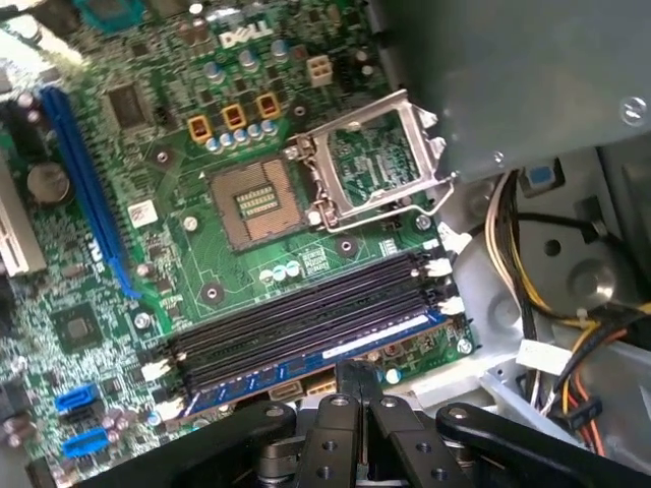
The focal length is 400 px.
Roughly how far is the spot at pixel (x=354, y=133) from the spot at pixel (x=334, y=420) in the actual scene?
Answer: 151 mm
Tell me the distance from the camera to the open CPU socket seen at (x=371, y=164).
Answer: 213 mm
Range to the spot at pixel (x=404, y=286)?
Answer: 213 mm
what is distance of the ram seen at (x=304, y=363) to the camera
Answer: 193 mm
